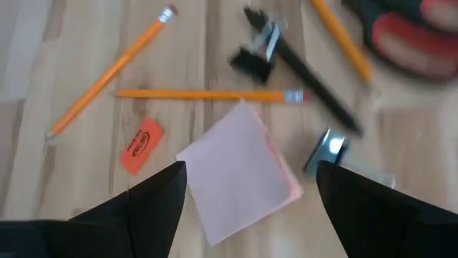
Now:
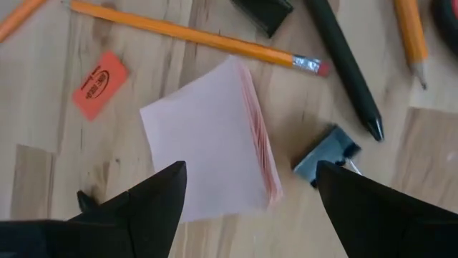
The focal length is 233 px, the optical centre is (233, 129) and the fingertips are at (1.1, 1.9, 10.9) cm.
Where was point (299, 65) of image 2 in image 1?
[289, 98]
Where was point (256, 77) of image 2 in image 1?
[260, 113]
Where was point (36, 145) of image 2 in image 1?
[89, 204]
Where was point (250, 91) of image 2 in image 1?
[260, 122]
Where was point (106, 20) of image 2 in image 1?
[142, 98]
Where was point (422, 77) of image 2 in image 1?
[375, 89]
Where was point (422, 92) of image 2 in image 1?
[378, 98]
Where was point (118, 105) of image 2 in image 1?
[157, 157]
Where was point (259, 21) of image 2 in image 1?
[254, 74]
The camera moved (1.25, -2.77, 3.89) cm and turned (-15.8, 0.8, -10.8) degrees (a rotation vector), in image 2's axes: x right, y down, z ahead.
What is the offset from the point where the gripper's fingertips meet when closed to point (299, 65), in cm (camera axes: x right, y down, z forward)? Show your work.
Match in image 1: (289, 98)
Lens distortion: small
Corrected for the turn = (289, 98) rotated by (15.8, -0.8, 10.8) degrees = (301, 41)
Disparity in y = 41 - 65 = -24 px
Pixels from centre = 41 - 129 = -88 px
Depth = (focal length · move down - pixels from centre · move ahead) / disparity = (233 · (-2.77) - (-88) · 3.89) / (-24) = (-645.41 - (-342.32)) / (-24) = -303.09 / (-24) = 12.6 cm
Right of the camera = (x - centre x) · depth / focal length = (299 - 233) · 12.6 / 233 = 3.6 cm
Down from the camera = (y - centre y) · depth / focal length = (65 - 129) · 12.6 / 233 = -3.5 cm
From the fingertips = (right, down, depth) - fingertips = (3.6, -3.5, 12.6) - (1.1, 1.9, 10.9) = (2.5, -5.4, 1.7) cm
Between the fingers? no
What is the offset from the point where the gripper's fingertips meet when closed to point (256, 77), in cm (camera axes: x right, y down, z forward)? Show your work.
Match in image 1: (260, 113)
Lens distortion: small
Corrected for the turn = (260, 113) rotated by (15.8, -0.8, 10.8) degrees = (267, 51)
Disparity in y = 51 - 77 = -26 px
Pixels from centre = 51 - 129 = -78 px
Depth = (focal length · move down - pixels from centre · move ahead) / disparity = (233 · (-2.77) - (-78) · 3.89) / (-26) = (-645.41 - (-303.42)) / (-26) = -341.99 / (-26) = 13.2 cm
Right of the camera = (x - centre x) · depth / focal length = (256 - 233) · 13.2 / 233 = 1.3 cm
Down from the camera = (y - centre y) · depth / focal length = (77 - 129) · 13.2 / 233 = -2.9 cm
From the fingertips = (right, down, depth) - fingertips = (1.3, -2.9, 13.2) - (1.1, 1.9, 10.9) = (0.2, -4.8, 2.3) cm
Between the fingers? no
